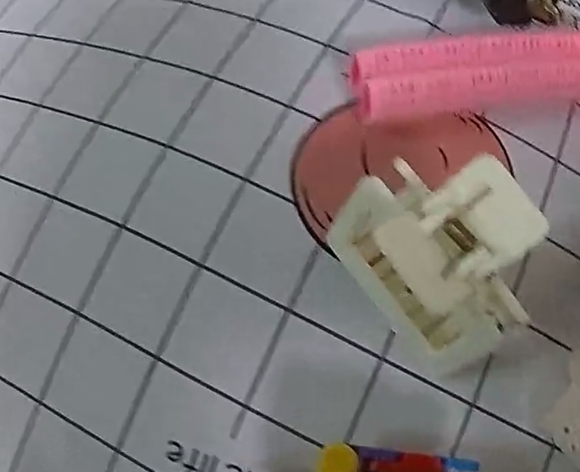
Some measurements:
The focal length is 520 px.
How far back from the lens is the spot at 26,336? No need to be exact.
The camera is 145mm from the spot at 26,336.

How far back from the lens is the spot at 418,23? No need to be exact.
The camera is 178mm from the spot at 418,23.

How far back from the lens is the spot at 322,64? No need to be exact.
The camera is 171mm from the spot at 322,64.

How far back from the lens is the spot at 305,40? No need to be exact.
The camera is 175mm from the spot at 305,40.

How far back from the lens is the spot at 367,63? No need to be exact.
The camera is 146mm from the spot at 367,63.

How far back from the lens is the spot at 174,389? No need to be exact.
The camera is 138mm from the spot at 174,389.

Guess how far the spot at 224,462 is from the lens. No need to be exact.
131mm, roughly.

